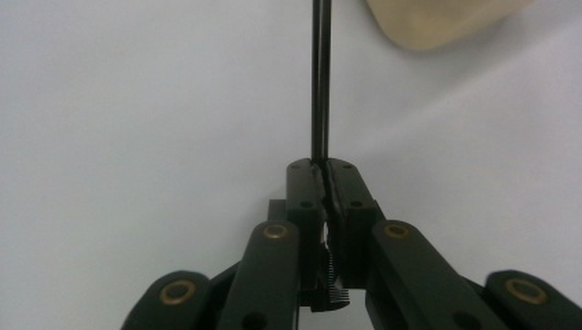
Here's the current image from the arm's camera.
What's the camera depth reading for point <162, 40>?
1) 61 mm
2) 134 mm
2
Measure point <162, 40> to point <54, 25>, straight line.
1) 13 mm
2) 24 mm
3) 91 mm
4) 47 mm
4
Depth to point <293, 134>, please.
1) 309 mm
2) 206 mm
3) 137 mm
3
